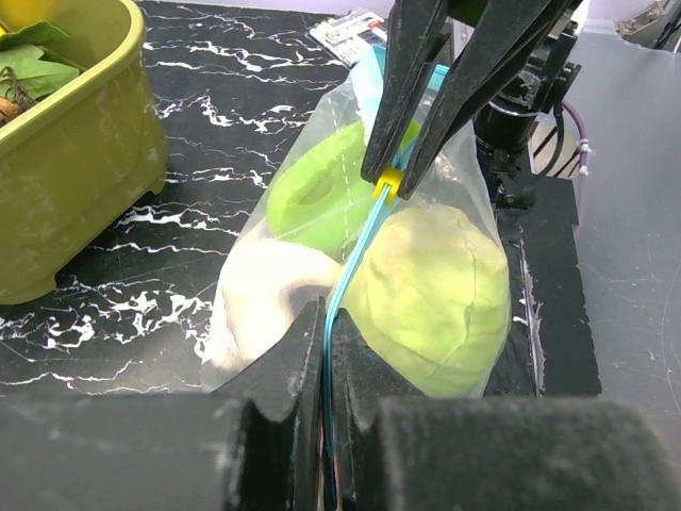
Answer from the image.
Could you figure out which of the spot at pixel [28, 267] and the spot at pixel [206, 253] is farther away?
the spot at pixel [206, 253]
What's the camera depth reading for the spot at pixel [69, 289], in mm? A rough figure will do.
422 mm
which one is more distant the spot at pixel [181, 73] or the spot at pixel [61, 308]
the spot at pixel [181, 73]
Is the spot at pixel [375, 161] further away from the camera than the spot at pixel [486, 26]?
yes
How far is the spot at pixel [61, 308] located from the spot at pixel [206, 253], in mm? A rough figure will do.
138 mm
how far is it the spot at pixel [375, 161] to the spot at pixel [181, 73]
In mm, please. A rough figure will do.
521 mm
Can you estimate how far the spot at pixel [486, 26] is from the spot at pixel [28, 267], in mm? A rough figure will do.
395 mm
